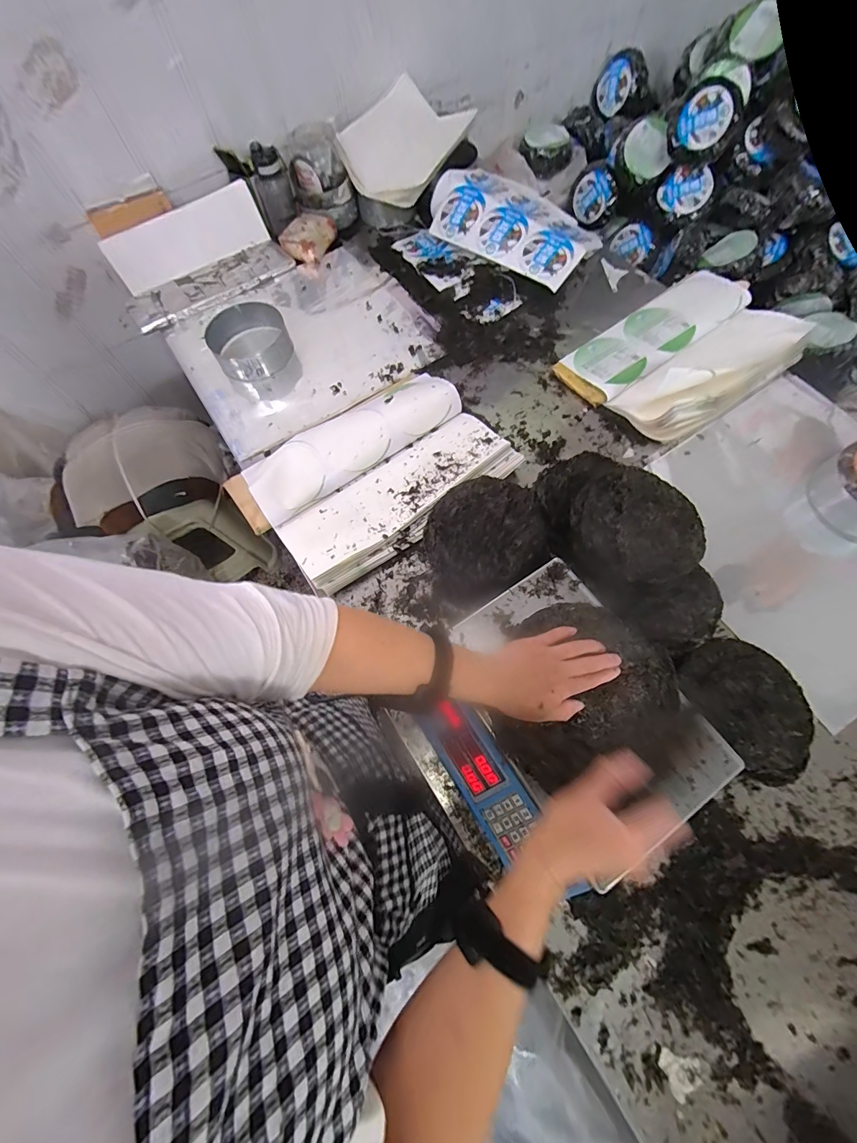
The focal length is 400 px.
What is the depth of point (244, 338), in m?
0.935
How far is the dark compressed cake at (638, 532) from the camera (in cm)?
67.5
